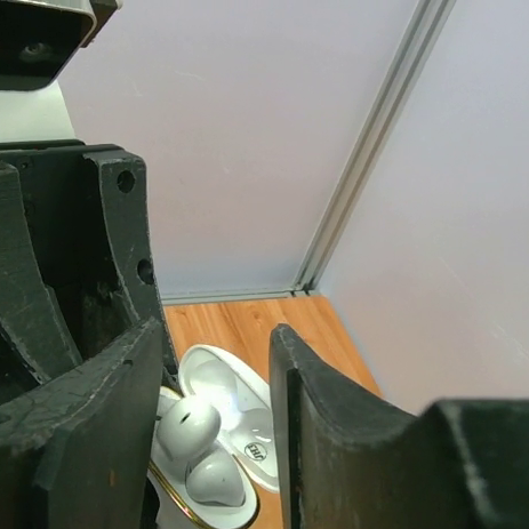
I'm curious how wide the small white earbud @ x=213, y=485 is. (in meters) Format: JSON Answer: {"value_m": 0.014}
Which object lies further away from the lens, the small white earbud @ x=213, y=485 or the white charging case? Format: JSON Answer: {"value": "white charging case"}
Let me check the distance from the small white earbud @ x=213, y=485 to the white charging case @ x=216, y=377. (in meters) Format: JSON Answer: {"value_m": 0.032}
